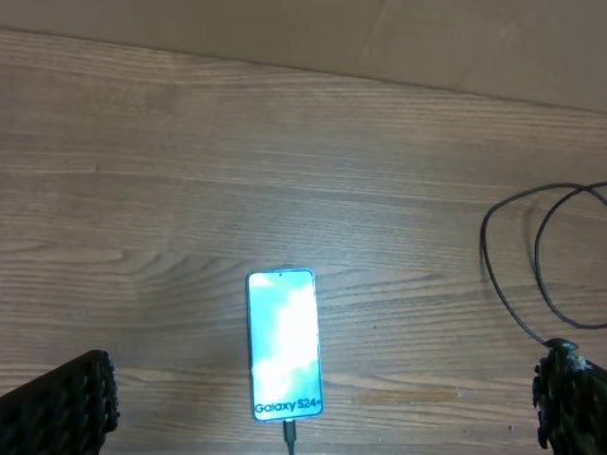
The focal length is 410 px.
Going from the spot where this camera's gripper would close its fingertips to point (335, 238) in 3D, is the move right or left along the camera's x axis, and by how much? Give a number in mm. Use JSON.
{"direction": "right", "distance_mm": 37}

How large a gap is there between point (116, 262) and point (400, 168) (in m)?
0.357

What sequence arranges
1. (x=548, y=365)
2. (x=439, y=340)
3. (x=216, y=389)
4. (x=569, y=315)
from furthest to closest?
(x=569, y=315)
(x=439, y=340)
(x=216, y=389)
(x=548, y=365)

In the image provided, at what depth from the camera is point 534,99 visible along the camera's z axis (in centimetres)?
57.3

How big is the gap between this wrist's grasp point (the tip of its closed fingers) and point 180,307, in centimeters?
38.8

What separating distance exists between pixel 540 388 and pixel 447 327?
43.0 cm

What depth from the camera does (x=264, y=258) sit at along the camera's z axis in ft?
1.571

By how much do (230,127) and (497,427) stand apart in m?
0.481

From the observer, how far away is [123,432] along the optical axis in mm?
419

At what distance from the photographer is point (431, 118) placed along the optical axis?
553 mm

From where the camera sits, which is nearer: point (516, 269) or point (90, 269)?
point (90, 269)

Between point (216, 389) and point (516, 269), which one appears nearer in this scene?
point (216, 389)

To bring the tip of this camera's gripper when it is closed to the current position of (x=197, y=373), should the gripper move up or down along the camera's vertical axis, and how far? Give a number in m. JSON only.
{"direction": "down", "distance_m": 0.122}

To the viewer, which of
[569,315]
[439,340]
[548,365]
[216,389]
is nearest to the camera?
[548,365]

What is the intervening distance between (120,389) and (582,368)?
44.9 centimetres

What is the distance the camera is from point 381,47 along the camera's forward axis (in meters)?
0.494

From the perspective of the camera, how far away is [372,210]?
511 mm

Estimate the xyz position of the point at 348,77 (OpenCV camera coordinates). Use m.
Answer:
(0.061, -0.201, 0.549)

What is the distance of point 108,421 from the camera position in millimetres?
94

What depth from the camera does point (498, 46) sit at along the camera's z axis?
480mm

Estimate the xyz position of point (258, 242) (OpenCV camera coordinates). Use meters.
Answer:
(-0.052, 0.017, 0.482)

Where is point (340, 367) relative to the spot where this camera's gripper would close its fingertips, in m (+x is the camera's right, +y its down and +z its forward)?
(0.041, 0.124, 0.368)

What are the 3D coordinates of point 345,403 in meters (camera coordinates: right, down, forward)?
(0.047, 0.197, 0.455)

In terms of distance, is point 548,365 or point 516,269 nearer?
point 548,365

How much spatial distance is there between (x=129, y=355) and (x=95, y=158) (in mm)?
226

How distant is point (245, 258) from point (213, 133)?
160mm

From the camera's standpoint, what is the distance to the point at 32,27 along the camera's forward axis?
19.55 inches
